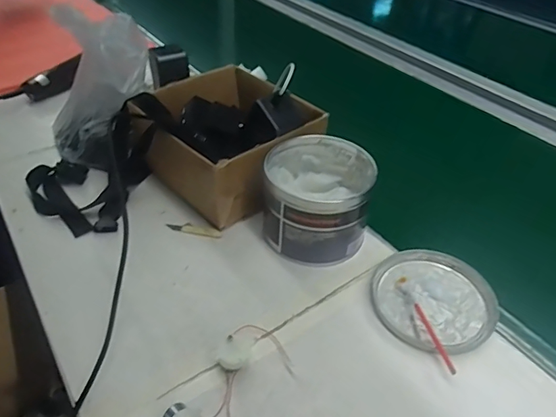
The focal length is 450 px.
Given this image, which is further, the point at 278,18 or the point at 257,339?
the point at 278,18

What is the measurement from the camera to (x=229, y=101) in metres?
0.697

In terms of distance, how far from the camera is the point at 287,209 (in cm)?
48.9

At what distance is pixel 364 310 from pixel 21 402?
55.7 cm

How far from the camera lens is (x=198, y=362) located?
1.429ft

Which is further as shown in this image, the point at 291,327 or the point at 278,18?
the point at 278,18

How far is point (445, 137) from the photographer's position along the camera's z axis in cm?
90.3

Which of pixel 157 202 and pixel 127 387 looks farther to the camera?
pixel 157 202

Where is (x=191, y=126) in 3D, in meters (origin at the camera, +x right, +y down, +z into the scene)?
(-0.115, -0.108, 0.585)

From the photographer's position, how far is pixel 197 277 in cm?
51.0

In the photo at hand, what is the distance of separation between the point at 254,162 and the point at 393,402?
11.55 inches

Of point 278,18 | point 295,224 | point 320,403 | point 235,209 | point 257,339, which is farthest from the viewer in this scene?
point 278,18

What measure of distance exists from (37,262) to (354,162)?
39.6 centimetres

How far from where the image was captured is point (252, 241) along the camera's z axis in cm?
55.6

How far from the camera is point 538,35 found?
2.440m

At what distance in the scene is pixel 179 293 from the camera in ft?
1.606

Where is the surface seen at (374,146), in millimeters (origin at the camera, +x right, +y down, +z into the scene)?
(209, -136, 979)

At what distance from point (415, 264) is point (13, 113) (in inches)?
27.20

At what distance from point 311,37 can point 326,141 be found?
62.8 centimetres

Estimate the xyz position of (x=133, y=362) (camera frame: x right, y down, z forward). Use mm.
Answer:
(-140, 149, 426)

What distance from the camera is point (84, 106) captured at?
63.1cm

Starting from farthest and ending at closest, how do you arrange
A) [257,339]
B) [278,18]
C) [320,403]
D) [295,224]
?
[278,18] → [295,224] → [257,339] → [320,403]

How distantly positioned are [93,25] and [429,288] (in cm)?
52.1
